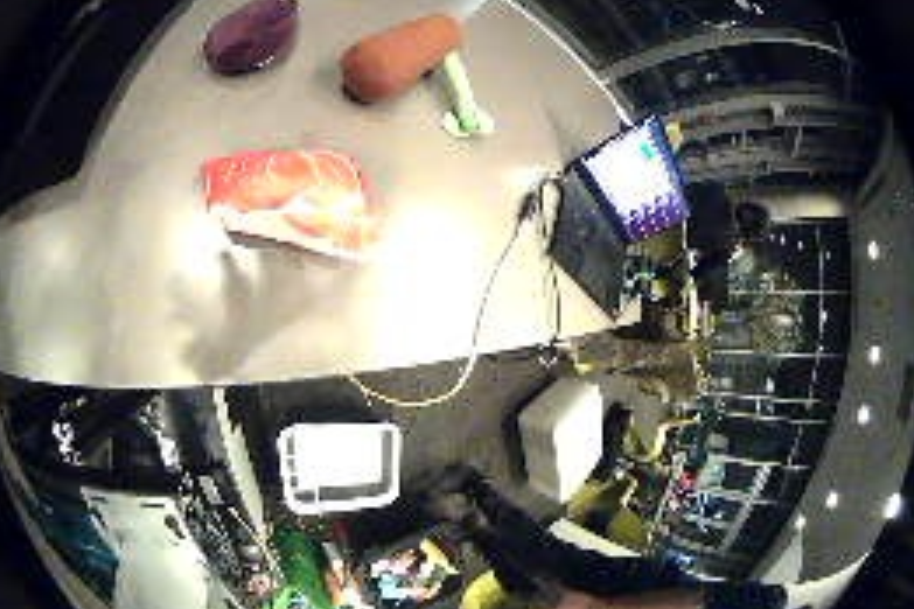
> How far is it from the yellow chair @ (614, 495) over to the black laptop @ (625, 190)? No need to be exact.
271 centimeters.
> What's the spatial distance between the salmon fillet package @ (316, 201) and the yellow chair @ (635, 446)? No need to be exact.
365 centimeters.
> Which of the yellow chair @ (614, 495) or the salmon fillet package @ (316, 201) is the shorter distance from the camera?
The salmon fillet package.
